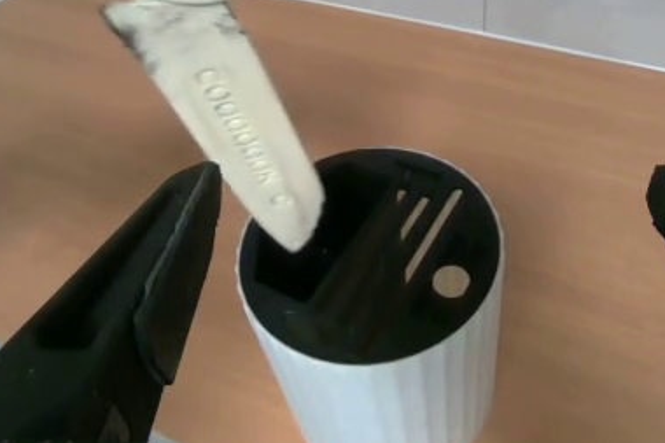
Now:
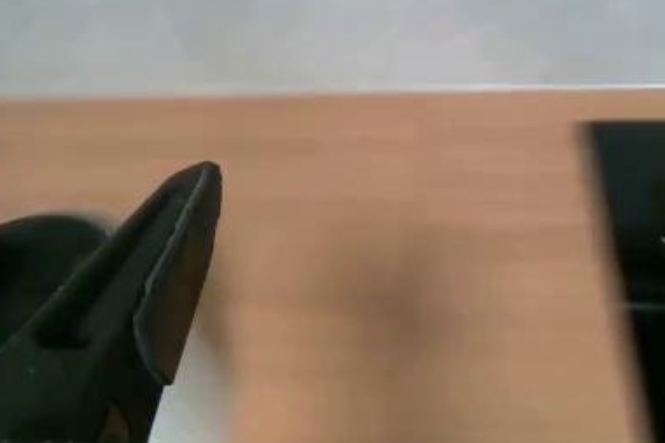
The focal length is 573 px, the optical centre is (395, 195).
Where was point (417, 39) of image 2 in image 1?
out of view
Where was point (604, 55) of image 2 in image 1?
out of view
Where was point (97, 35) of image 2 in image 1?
out of view
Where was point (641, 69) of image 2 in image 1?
out of view
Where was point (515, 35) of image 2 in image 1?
out of view
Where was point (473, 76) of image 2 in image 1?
out of view
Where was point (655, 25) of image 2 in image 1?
out of view
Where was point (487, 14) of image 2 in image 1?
out of view
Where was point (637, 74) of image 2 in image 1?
out of view
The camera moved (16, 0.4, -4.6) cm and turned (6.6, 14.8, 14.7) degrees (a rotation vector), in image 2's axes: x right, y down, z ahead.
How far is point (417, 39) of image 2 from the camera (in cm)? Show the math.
Same point in image 1: out of view, so can't triangulate
Depth by eye: about 68.4 cm
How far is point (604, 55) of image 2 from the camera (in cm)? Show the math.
Same point in image 1: out of view, so can't triangulate
Depth by eye: about 67.8 cm
